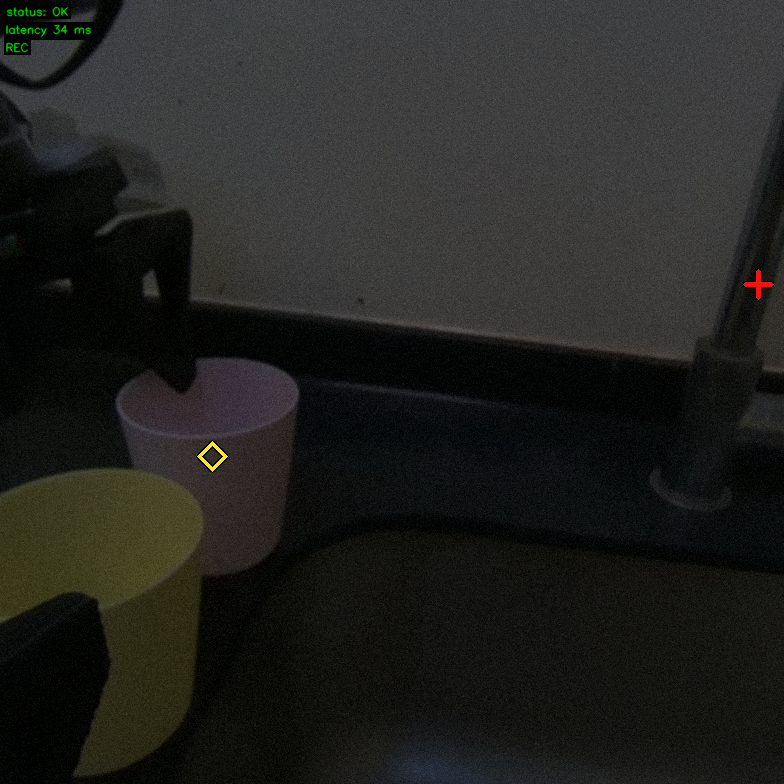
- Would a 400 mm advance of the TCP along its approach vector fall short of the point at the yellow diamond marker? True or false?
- False.
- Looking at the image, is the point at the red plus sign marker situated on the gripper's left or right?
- Pretty sure it's right.
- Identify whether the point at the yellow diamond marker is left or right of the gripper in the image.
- Left for the point at the yellow diamond marker.
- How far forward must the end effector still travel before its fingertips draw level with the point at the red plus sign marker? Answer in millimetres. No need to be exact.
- Roughly 309 mm.
